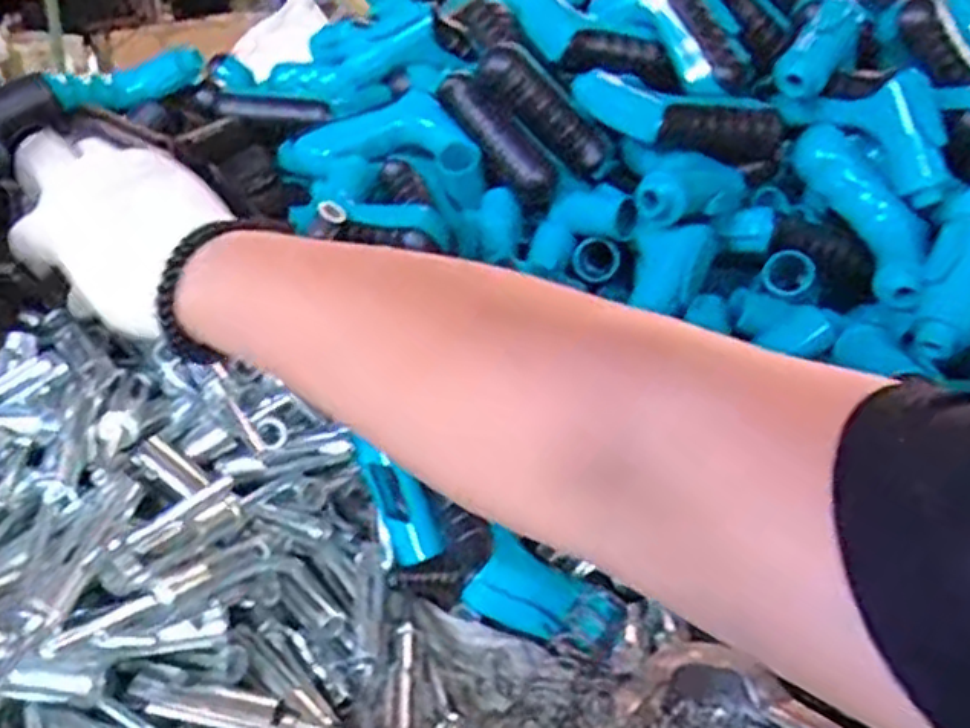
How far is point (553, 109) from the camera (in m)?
0.618
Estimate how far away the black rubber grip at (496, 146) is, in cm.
63.1
